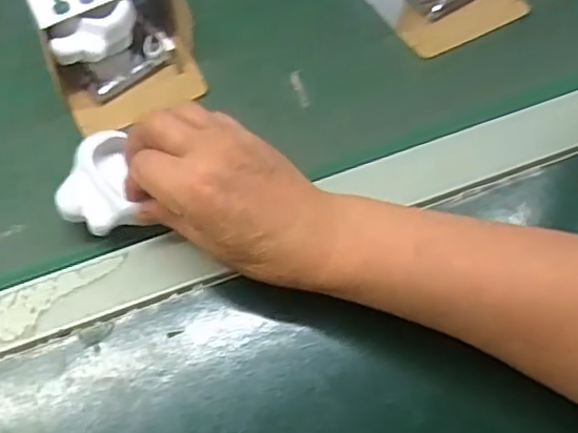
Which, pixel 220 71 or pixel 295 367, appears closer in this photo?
pixel 295 367

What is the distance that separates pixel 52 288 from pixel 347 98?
0.231m

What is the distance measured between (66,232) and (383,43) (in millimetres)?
254

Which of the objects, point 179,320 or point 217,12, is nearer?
point 179,320

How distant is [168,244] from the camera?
0.397 m

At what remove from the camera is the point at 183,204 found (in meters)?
0.343

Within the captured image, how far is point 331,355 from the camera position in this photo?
373 millimetres

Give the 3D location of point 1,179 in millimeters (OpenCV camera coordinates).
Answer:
(-196, -25, 429)

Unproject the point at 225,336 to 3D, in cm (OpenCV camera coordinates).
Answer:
(-3.7, 6.9, 37.6)

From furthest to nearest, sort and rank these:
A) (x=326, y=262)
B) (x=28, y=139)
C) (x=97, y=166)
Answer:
(x=28, y=139) → (x=97, y=166) → (x=326, y=262)

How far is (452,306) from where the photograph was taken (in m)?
0.338

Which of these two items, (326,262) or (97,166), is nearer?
(326,262)

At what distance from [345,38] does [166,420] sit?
0.286m

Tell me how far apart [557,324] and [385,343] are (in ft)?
0.302

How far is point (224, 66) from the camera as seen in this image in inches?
18.48

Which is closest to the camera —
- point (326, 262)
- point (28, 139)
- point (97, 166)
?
point (326, 262)

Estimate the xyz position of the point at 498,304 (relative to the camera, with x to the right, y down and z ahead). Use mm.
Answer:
(98, 41, 329)

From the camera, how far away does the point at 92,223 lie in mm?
386

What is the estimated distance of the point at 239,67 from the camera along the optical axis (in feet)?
1.540

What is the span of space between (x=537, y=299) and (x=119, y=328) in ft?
0.726

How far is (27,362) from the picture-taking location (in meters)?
0.367

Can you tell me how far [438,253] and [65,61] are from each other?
276 millimetres

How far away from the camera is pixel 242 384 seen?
14.36 inches
